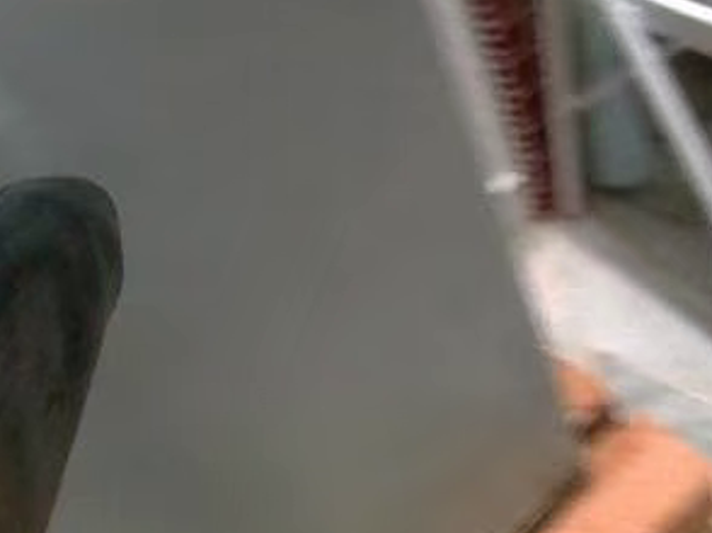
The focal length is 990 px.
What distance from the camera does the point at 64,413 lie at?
3.52 inches

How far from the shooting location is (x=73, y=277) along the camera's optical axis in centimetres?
8.5

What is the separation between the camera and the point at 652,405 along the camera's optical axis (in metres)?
1.071

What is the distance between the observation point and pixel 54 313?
8.1 cm

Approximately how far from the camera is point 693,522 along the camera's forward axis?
78.6 centimetres

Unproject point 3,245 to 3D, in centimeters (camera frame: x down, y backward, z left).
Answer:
(-0.2, -7.7, 2.7)

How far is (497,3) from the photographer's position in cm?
106.6

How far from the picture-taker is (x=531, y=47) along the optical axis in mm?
1114

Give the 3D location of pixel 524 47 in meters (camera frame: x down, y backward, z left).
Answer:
(-0.250, -1.110, -0.191)

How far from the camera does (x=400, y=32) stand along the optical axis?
49.9cm

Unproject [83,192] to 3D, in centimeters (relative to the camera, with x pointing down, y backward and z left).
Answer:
(-0.7, -9.6, 2.6)

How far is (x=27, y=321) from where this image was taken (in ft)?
0.250
